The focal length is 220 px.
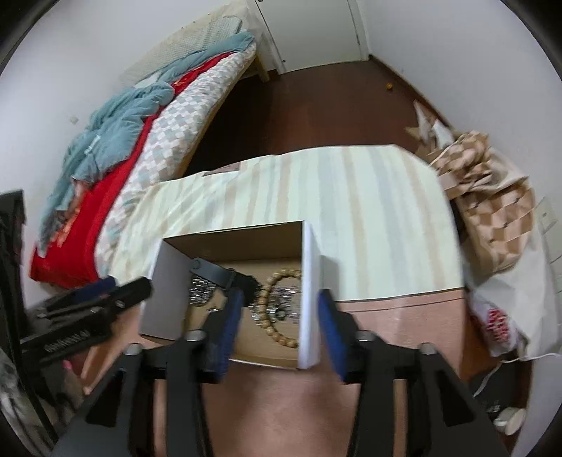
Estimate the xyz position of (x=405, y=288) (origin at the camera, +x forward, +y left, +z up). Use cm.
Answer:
(19.0, -12.8, -5.1)

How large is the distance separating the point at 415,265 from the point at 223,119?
171.6cm

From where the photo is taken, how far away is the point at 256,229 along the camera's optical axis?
0.201 meters

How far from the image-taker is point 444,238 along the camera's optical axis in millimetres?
193

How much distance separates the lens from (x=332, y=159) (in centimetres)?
29.8

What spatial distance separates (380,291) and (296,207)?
148mm

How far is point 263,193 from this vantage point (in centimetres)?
31.0

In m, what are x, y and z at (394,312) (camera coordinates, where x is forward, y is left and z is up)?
(0.184, -0.113, -0.073)

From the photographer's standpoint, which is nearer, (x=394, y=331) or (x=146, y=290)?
(x=146, y=290)

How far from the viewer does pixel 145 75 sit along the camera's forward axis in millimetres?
1437

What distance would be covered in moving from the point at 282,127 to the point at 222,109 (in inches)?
33.14

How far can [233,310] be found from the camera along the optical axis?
102 mm

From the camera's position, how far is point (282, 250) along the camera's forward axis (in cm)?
23.2

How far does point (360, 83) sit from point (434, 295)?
5.464 ft

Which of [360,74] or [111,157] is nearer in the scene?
[111,157]

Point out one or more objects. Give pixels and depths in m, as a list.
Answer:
- beads (263, 303): 0.226 m

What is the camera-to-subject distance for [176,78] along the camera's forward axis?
4.090ft

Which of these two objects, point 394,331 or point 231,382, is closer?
point 394,331
